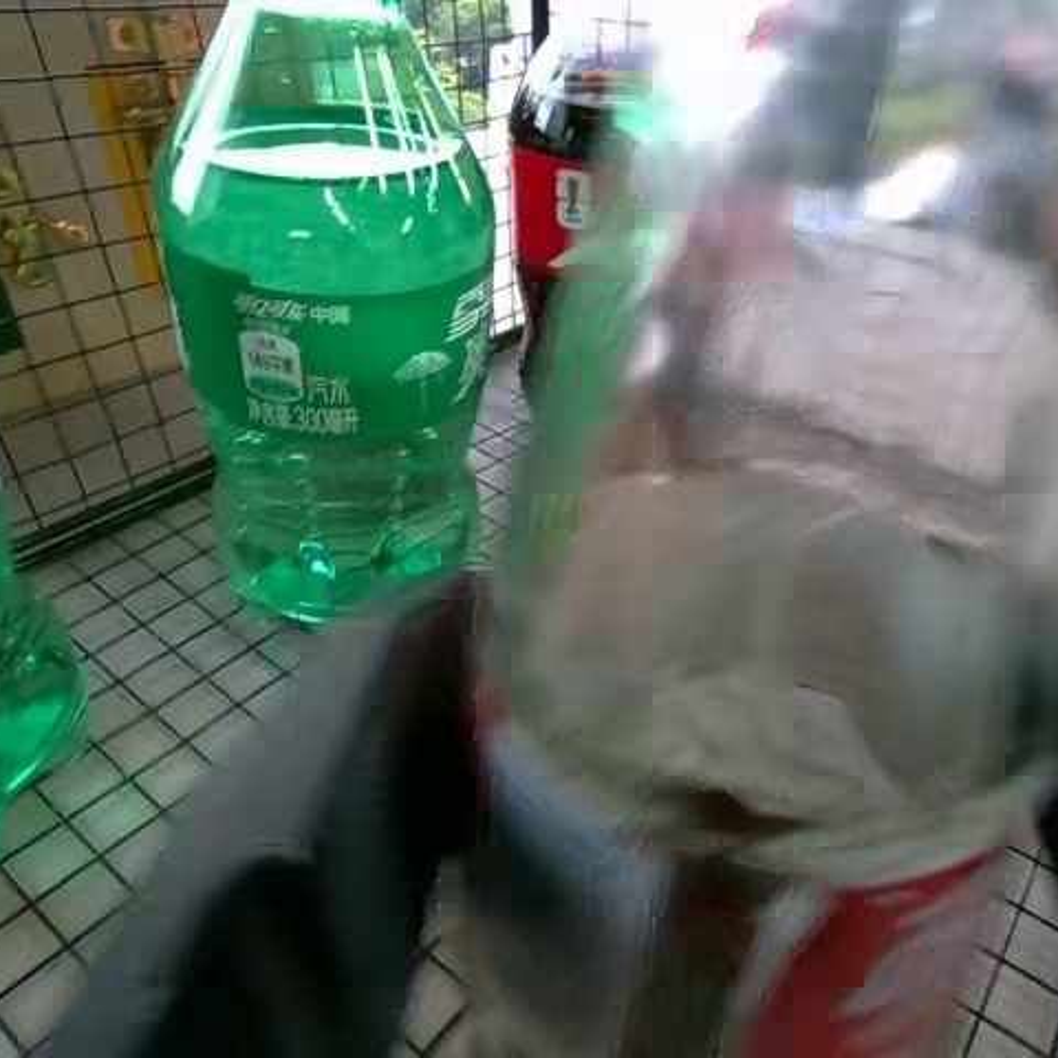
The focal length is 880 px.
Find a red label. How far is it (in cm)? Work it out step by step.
Location: (552, 186)
Opposite edges: (552, 155), (552, 270)
Span in the image = 270 - 155 = 115 px
Actual span ≈ 3.0 cm
Depth = focal length · actual span / span in the image = 880 · 3.0 / 115 = 23.0 cm
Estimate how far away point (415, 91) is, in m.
0.153
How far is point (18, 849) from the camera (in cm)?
16.8
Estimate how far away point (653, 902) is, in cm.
6.5
